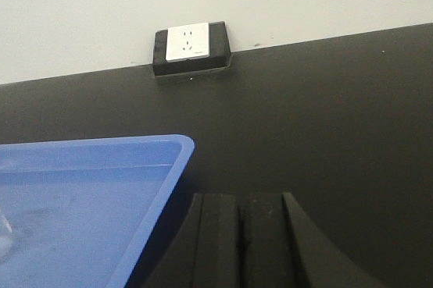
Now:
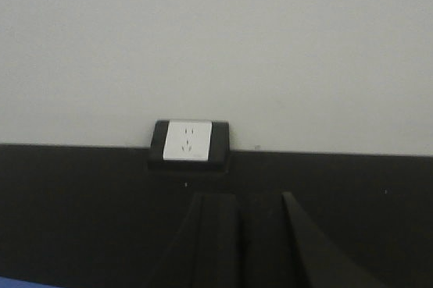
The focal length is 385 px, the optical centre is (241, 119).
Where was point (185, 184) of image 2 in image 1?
[191, 78]
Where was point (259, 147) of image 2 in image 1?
[258, 44]
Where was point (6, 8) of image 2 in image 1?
out of view
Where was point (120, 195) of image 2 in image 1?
[130, 92]
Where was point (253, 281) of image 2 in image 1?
on the gripper
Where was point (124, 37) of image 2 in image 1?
out of view
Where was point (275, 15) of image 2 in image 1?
out of view
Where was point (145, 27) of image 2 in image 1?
out of view
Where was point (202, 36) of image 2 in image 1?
out of view
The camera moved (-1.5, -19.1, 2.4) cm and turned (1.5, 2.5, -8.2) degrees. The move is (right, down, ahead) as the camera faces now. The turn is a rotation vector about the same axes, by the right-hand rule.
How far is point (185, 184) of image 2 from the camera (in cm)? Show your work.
Same point in image 1: (191, 78)
Lens distortion: small
With the camera's turn undone = (191, 78) rotated by (-1.5, -2.5, 8.2) degrees = (180, 80)
Shift in y = 80 - 184 = -104 px
Pixels from centre = 80 - 119 = -39 px
Depth = (focal length * move down - pixels from centre * move ahead) / shift = (385 * (-19.1) - (-39) * 2.4) / (-104) = (-7353.5 - (-93.6)) / (-104) = -7259.9 / (-104) = 69.8 cm
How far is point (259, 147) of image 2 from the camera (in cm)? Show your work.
Same point in image 1: (258, 44)
Lens distortion: small
With the camera's turn undone = (258, 44) rotated by (-1.5, -2.5, 8.2) degrees = (251, 56)
Shift in y = 56 - 147 = -91 px
Pixels from centre = 56 - 119 = -63 px
Depth = (focal length * move down - pixels from centre * move ahead) / shift = (385 * (-19.1) - (-63) * 2.4) / (-91) = (-7353.5 - (-151.2)) / (-91) = -7202.3 / (-91) = 79.1 cm
